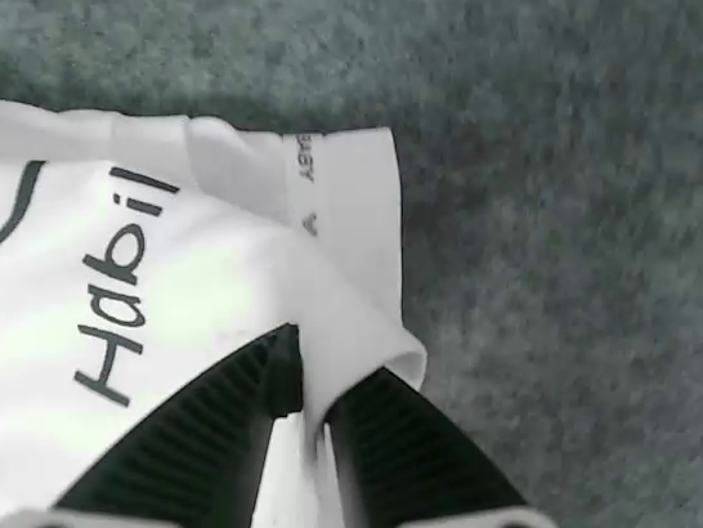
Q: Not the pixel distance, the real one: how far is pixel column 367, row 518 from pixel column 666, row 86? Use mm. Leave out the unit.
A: 143
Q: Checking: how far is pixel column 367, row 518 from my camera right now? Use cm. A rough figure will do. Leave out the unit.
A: 8
